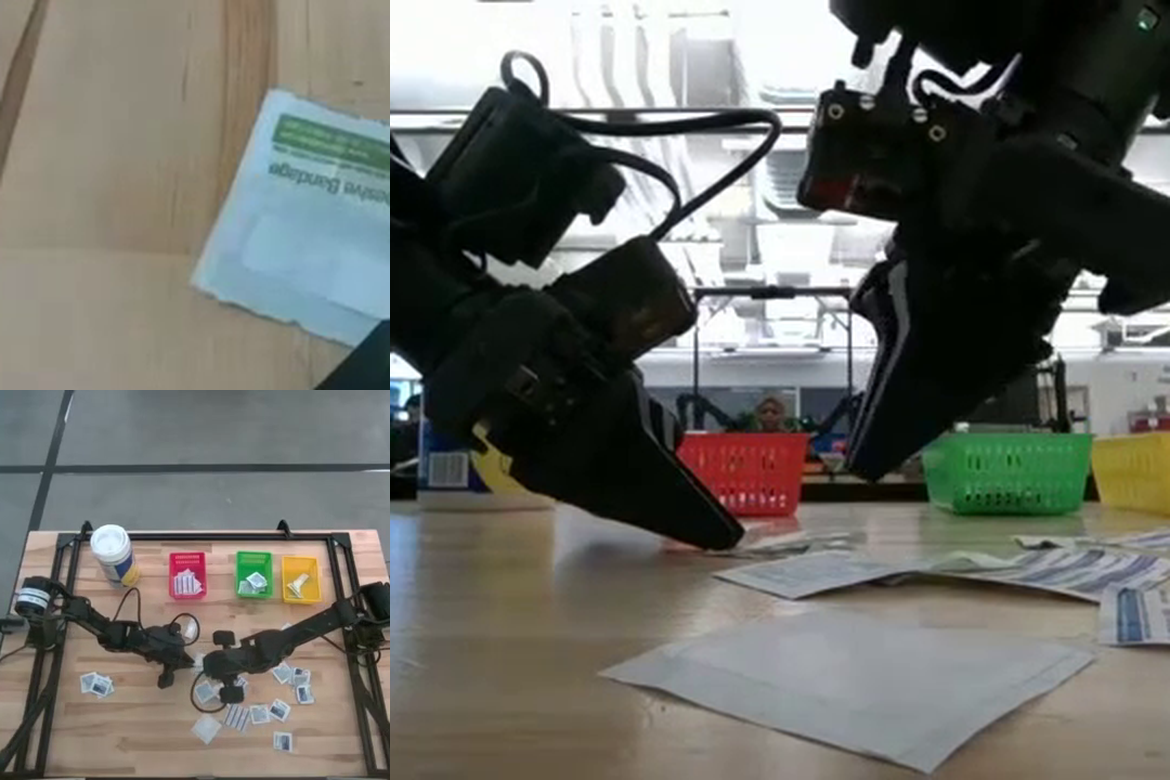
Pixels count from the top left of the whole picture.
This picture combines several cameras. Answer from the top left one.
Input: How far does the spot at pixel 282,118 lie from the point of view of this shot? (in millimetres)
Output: 134
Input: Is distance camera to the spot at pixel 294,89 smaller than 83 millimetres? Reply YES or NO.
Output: NO
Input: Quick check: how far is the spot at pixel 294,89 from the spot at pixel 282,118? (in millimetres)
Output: 8
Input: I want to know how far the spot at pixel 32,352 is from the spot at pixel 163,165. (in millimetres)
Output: 37
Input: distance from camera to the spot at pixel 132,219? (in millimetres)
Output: 121
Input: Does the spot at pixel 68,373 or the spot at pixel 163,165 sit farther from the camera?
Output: spot at pixel 163,165
